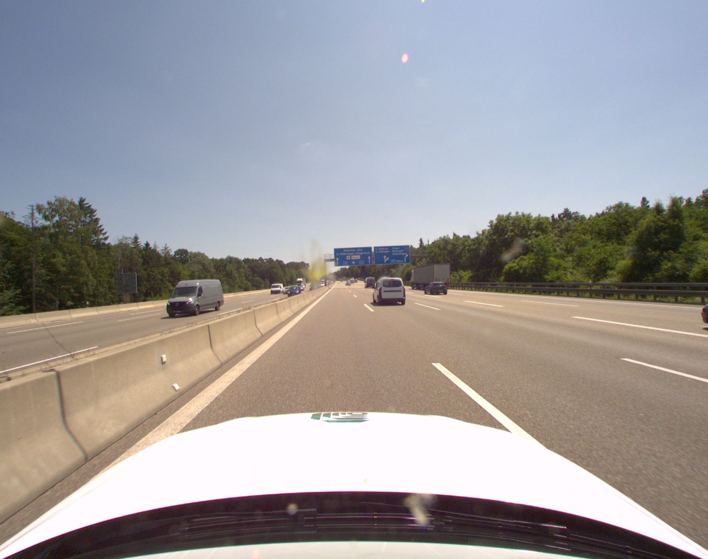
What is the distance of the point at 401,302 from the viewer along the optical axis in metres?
24.4

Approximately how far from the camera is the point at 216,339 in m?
6.68

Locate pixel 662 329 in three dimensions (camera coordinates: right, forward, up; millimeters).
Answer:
(8604, 10283, -1389)

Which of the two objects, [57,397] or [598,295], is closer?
[57,397]

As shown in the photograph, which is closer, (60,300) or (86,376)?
(86,376)

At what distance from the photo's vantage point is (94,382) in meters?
3.30

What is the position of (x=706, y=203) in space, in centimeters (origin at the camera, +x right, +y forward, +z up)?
(6657, 7008, 1422)

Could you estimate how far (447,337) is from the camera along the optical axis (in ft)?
30.6

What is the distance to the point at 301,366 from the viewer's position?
6407 mm

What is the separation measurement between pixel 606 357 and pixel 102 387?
26.5 feet

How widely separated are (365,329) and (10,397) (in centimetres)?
917

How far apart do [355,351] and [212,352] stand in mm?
2926

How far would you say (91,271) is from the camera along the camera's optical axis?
6519cm

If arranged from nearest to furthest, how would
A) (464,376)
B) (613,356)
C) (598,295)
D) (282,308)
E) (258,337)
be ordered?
(464,376) < (613,356) < (258,337) < (282,308) < (598,295)

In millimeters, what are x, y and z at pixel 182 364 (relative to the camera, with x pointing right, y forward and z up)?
(-2616, 5137, -1276)

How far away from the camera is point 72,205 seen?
5709cm

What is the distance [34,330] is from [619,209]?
76.9 meters

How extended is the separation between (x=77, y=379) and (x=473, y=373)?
527 centimetres

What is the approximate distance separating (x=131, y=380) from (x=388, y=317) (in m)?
11.7

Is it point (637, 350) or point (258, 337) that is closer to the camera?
point (637, 350)

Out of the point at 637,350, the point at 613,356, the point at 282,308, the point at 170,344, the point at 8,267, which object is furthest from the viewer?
the point at 8,267

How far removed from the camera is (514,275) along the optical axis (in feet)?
158

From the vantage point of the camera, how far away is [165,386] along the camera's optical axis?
4.43m
